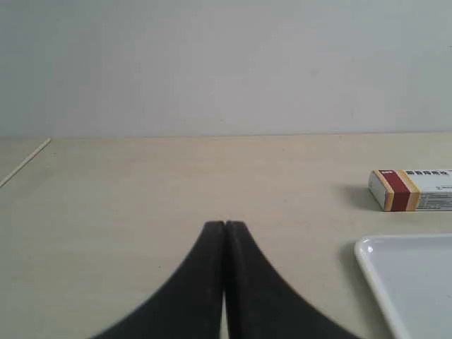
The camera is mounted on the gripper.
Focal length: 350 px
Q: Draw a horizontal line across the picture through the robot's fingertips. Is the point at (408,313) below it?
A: Yes.
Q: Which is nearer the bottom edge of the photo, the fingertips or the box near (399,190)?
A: The fingertips are nearer the bottom of the photo than the box near (399,190).
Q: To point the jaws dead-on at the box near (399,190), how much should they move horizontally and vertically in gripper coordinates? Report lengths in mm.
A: Shift 225mm right and 132mm down.
